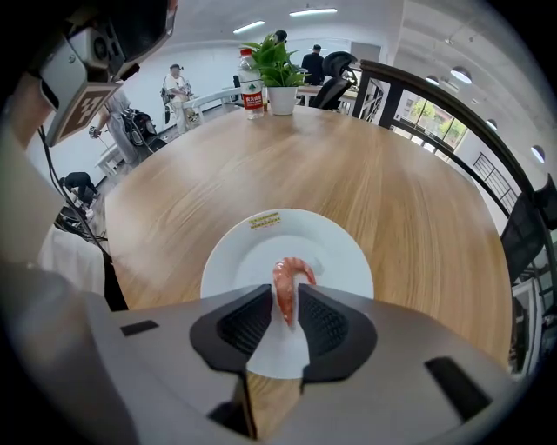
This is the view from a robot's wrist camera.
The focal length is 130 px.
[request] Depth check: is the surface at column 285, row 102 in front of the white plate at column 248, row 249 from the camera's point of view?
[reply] No
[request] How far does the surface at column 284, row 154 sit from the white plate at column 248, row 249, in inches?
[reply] roughly 7.4 inches
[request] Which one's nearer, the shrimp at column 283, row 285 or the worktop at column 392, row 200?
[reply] the shrimp
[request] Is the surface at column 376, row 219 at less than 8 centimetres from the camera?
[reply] No
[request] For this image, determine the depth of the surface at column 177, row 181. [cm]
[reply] That's 19.8 centimetres.
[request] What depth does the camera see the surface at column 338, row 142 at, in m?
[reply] 0.267 metres, roughly.
